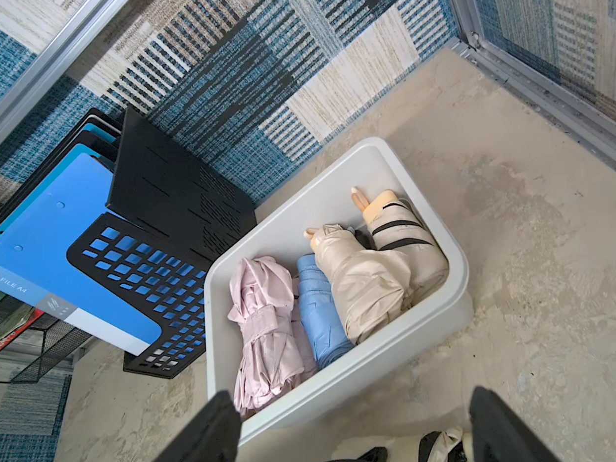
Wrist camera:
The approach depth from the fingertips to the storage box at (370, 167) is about 34.3 cm.
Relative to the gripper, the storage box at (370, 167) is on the right.
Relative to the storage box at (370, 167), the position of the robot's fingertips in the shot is lower.
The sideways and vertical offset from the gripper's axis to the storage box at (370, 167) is 1.8 cm right and 4.4 cm down.
